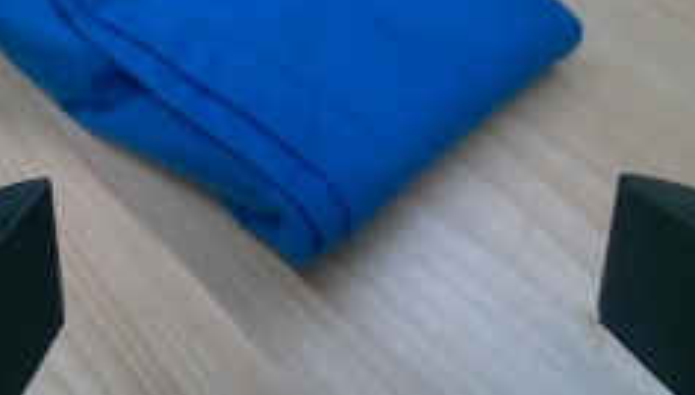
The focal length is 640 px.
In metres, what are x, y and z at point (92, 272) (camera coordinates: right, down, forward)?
(-0.061, 0.018, 0.149)

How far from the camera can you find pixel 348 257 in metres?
0.161

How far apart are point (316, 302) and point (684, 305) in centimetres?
8.6

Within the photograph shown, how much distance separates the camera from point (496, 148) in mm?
185

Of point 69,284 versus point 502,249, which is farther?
point 502,249

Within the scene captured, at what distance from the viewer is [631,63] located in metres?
0.209

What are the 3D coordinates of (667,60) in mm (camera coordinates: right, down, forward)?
(99, -43, 212)

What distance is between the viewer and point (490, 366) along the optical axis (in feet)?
0.500

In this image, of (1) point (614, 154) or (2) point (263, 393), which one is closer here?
(2) point (263, 393)

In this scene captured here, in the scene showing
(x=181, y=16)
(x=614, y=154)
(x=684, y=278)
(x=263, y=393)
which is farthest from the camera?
(x=614, y=154)

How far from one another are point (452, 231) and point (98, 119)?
9.5 cm

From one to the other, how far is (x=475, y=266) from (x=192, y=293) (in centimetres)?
7.0

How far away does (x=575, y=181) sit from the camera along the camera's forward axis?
0.182m

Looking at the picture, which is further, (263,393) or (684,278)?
(263,393)

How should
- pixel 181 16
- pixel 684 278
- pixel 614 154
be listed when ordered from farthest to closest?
pixel 614 154 → pixel 181 16 → pixel 684 278

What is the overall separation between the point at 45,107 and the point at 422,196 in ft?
0.353

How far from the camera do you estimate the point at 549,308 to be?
0.162 metres

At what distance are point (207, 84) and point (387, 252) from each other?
6.1 centimetres

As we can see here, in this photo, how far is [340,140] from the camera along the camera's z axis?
0.479 ft

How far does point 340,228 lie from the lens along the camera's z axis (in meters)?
0.138

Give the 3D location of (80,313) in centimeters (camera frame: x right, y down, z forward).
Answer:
(-6.2, 2.7, 14.4)

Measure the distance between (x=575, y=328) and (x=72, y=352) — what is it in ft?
0.383

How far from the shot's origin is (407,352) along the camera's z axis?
15.1cm
